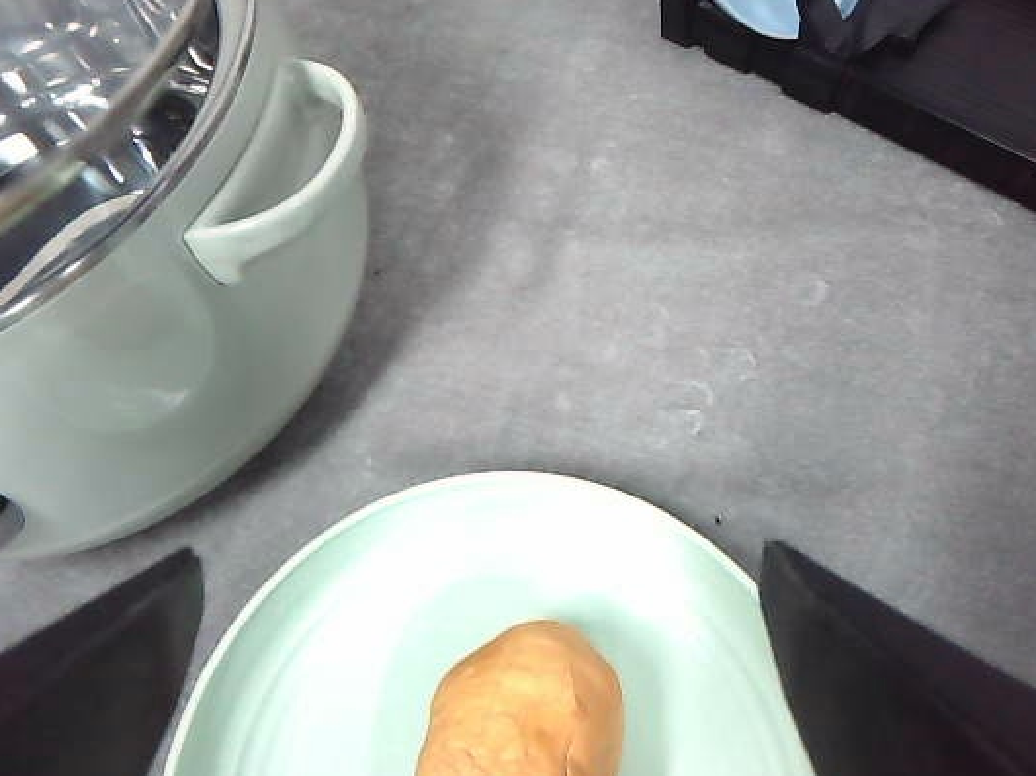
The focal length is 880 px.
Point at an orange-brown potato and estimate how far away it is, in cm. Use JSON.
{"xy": [524, 737], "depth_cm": 22.6}
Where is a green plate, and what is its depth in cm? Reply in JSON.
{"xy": [298, 737], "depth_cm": 28.9}
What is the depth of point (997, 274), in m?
0.33
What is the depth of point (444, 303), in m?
0.37
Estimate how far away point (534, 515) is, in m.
0.30
